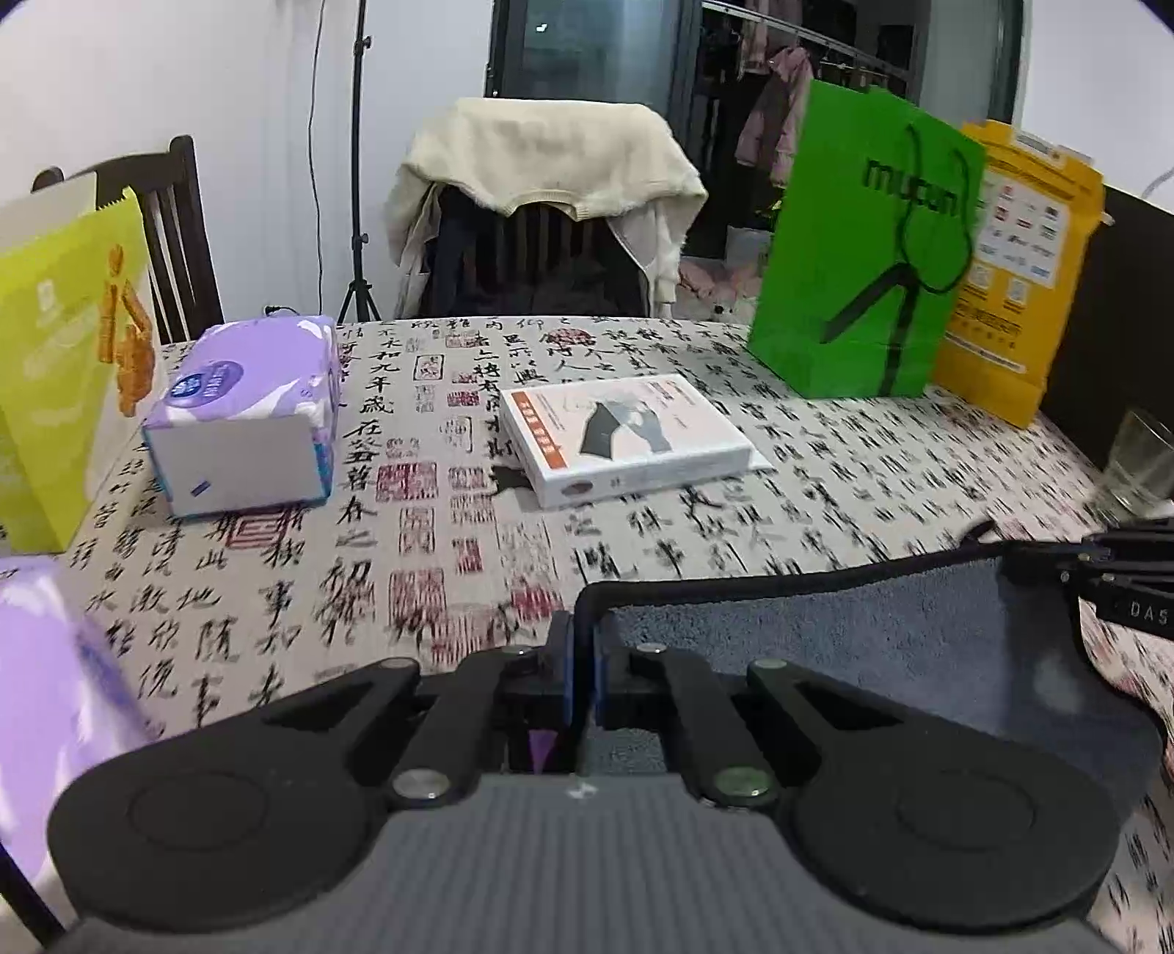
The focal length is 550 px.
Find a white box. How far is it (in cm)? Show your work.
Location: (624, 434)
Endpoints: (514, 450), (736, 427)
Span in the image = √((736 − 514)² + (450 − 427)²) = 223 px
Actual span ≈ 13.7 cm
Distance = focal length × actual span ÷ span in the image = 550 × 13.7 ÷ 223 = 33.8 cm
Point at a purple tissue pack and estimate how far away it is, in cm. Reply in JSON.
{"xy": [243, 417], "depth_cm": 22.5}
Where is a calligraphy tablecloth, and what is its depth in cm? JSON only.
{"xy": [412, 515], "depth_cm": 27.3}
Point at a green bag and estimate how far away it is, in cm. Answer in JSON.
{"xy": [866, 243], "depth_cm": 36.3}
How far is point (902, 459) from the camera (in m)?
0.37
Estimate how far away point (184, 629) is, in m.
0.19
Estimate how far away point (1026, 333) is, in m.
0.41
